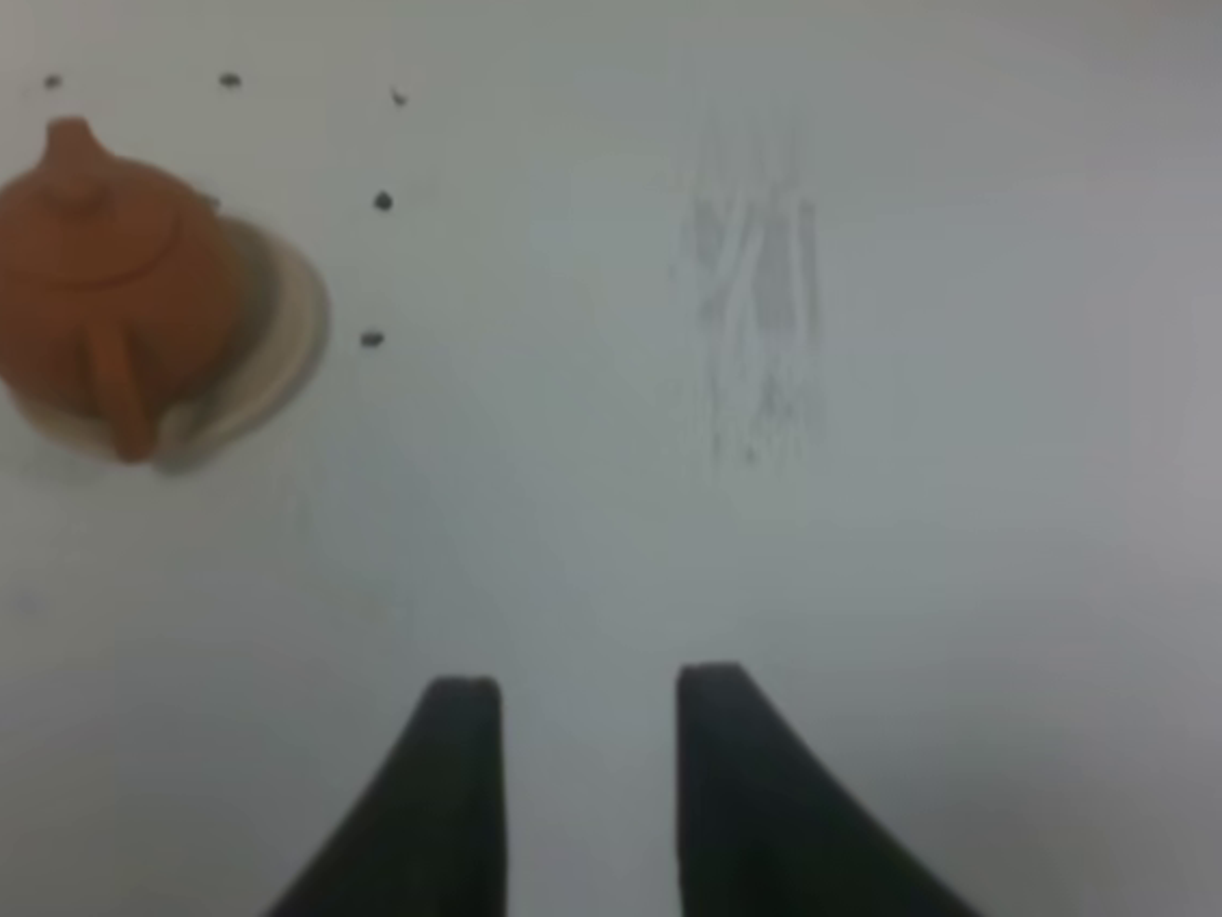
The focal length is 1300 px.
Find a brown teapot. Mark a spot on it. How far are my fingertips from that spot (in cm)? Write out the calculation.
Where the fingertips would meet: at (576, 741), depth ~ 12.0 cm
Brown teapot: at (100, 284), depth ~ 39.9 cm
Ahead = object depth - fingertip depth = 39.9 - 12.0 = 27.9 cm
Right of the fingertips ~ -13.4 cm
Down from the fingertips ~ -6.8 cm
Total distance = sqrt(ahead**2 + right**2 + down**2) = sqrt(27.9**2 + (-13.4)**2 + (-6.8)**2) = 31.7 cm
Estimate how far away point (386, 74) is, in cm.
56.2
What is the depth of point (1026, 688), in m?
0.374
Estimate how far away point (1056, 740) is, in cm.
36.4
